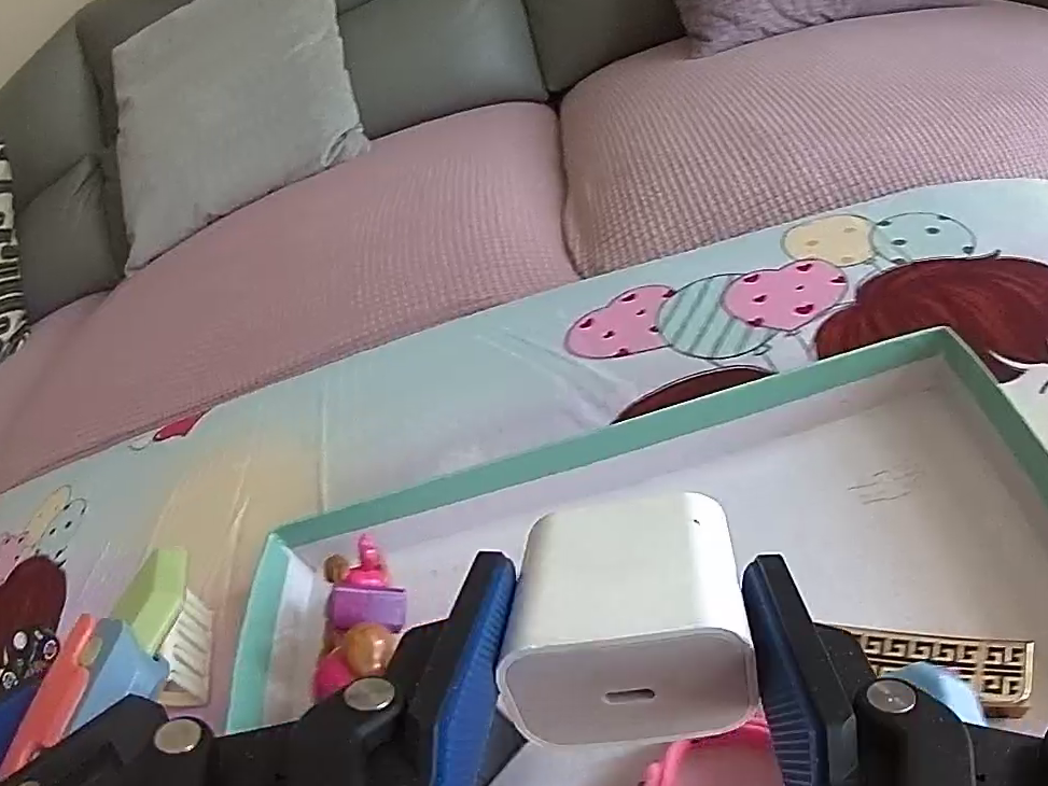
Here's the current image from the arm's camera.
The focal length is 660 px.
<question>I'm curious how wide the white charger cube at (x=632, y=622) is. Report lengths in m.</question>
<answer>About 0.038 metres.</answer>
<question>How far does the camera sit from the white charger cube at (x=632, y=622) (m)?</question>
<answer>I'd estimate 0.098 metres.</answer>
